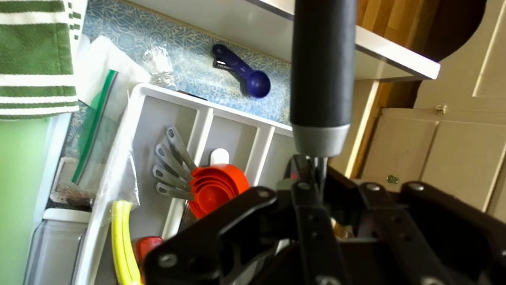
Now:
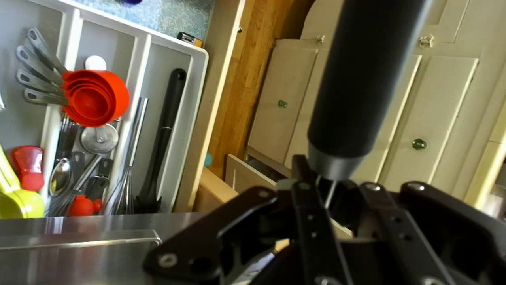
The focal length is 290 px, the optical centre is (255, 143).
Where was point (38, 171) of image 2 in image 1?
hidden
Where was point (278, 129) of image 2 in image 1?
hidden
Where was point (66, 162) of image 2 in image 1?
hidden
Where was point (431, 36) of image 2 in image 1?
out of view
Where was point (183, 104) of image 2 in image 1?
hidden
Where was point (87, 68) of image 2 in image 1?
[212, 161]
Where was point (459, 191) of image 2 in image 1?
out of view
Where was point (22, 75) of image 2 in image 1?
[157, 170]
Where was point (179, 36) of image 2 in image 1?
hidden
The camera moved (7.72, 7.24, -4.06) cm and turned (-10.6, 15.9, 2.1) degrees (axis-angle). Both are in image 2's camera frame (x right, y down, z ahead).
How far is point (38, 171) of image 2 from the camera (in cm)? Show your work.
Same point in image 1: hidden, so can't triangulate
Depth: about 46.6 cm
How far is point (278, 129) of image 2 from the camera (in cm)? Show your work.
Same point in image 1: hidden, so can't triangulate
Depth: about 113.6 cm
